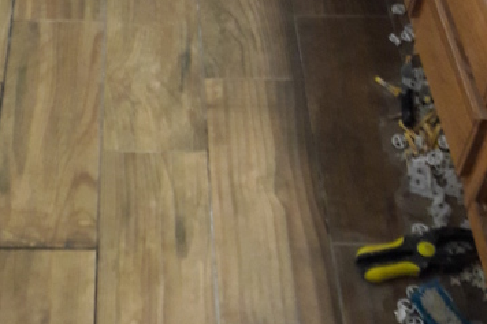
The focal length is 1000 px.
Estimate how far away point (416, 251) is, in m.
1.735
